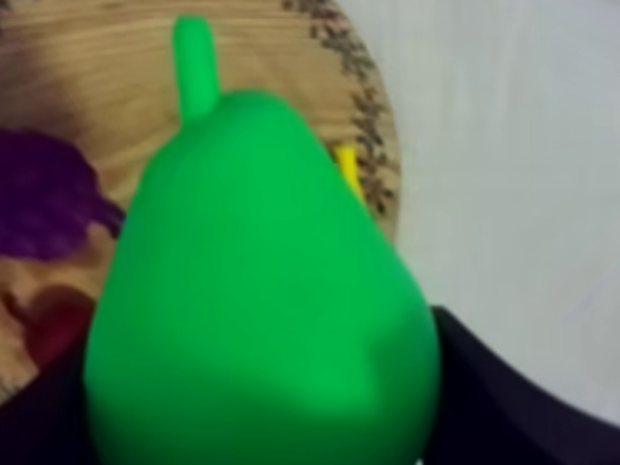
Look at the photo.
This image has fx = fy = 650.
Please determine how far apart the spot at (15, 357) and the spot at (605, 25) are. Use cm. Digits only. 55.6
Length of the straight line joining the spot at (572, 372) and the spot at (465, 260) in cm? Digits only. 19.8
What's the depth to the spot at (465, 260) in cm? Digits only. 49.1
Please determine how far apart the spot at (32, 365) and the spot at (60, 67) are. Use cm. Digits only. 17.5
